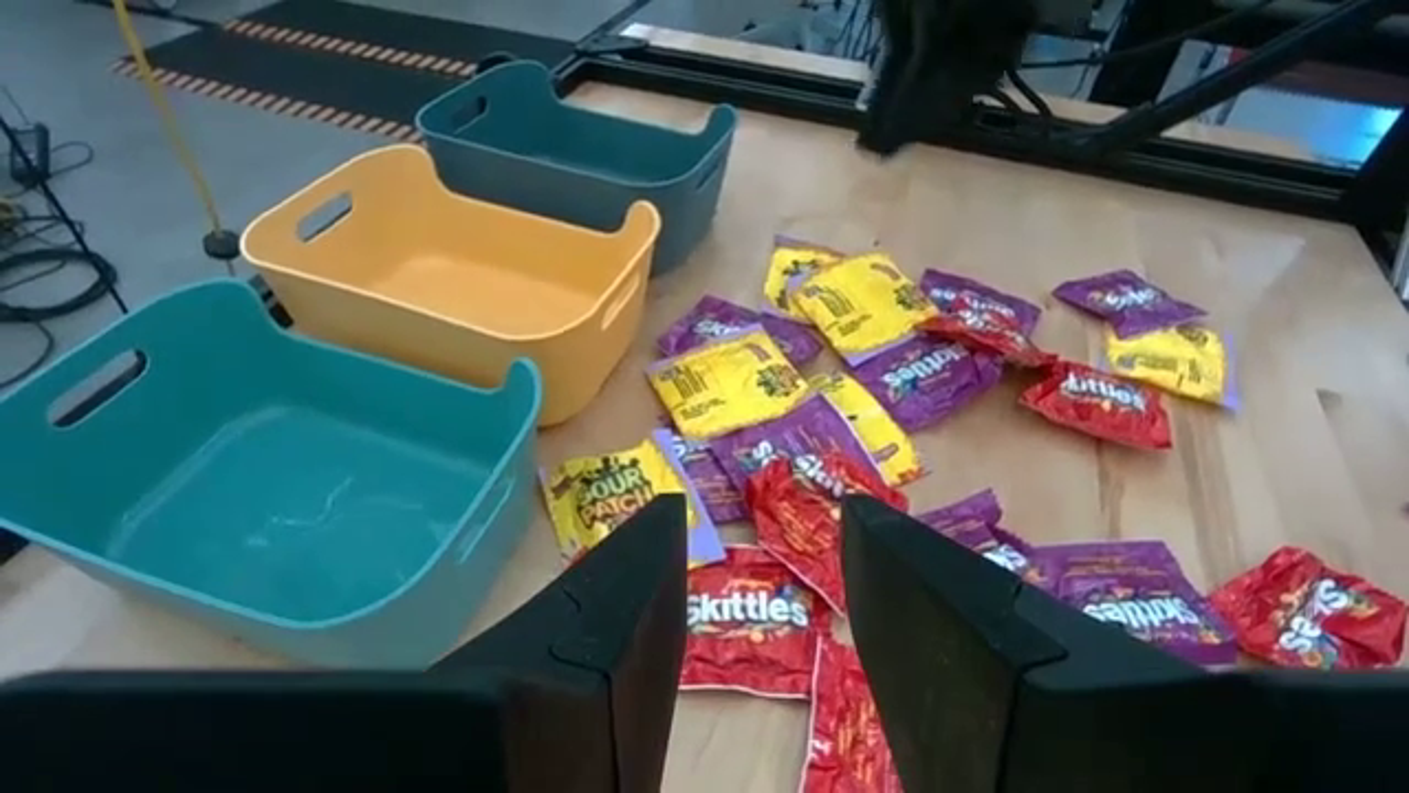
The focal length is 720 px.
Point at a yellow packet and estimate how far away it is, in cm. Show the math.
Location: (892, 450)
Edges: (830, 372), (912, 479)
Size in pixels = √((912 − 830)² + (479 − 372)²) = 135 px
Actual size ≈ 7.9 cm
Distance = focal length × actual size / size in pixels = 720 × 7.9 / 135 = 42.1 cm
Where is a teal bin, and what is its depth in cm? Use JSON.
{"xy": [280, 481], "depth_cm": 35.8}
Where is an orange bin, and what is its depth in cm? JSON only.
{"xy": [428, 276], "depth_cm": 48.3}
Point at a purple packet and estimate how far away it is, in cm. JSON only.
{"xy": [1112, 296], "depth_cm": 50.3}
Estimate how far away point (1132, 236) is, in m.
0.58
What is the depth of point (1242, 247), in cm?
57.6
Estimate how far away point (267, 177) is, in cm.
220.1
